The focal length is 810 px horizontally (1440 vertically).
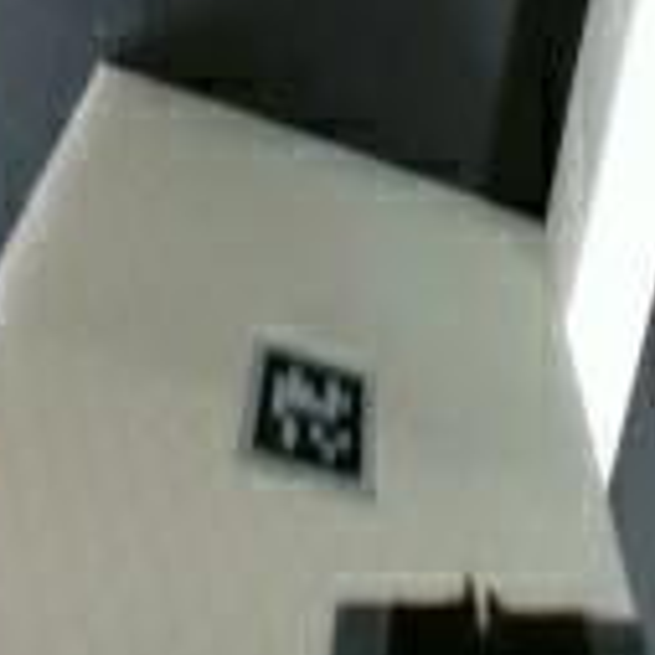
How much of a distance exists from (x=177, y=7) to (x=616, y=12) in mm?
110

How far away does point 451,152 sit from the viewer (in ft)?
0.717

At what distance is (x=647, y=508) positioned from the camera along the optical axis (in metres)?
0.248

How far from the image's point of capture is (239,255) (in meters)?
0.179

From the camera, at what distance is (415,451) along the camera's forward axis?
0.508 ft

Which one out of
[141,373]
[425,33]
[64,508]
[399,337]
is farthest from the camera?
[425,33]

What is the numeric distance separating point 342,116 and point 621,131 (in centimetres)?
7.4

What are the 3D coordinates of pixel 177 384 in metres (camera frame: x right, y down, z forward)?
(-0.026, 0.006, 0.151)

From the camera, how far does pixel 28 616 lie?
11.8cm

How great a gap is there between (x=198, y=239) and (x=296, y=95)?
0.162 feet

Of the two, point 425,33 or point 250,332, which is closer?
point 250,332

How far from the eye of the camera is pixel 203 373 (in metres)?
0.153

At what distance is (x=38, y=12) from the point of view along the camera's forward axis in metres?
0.215

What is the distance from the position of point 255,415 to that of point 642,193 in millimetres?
98

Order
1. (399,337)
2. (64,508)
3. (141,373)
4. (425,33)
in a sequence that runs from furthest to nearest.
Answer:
(425,33), (399,337), (141,373), (64,508)

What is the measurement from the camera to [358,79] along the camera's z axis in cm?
21.4

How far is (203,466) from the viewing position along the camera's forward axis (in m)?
0.140

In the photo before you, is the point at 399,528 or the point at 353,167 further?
the point at 353,167

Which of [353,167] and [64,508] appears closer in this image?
[64,508]

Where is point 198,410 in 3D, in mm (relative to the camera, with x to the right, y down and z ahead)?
(-22, 8, 148)

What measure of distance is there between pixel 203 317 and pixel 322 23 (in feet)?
0.223

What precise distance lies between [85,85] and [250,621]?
0.123m

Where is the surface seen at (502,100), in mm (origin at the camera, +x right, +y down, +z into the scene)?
(47, -34, 213)
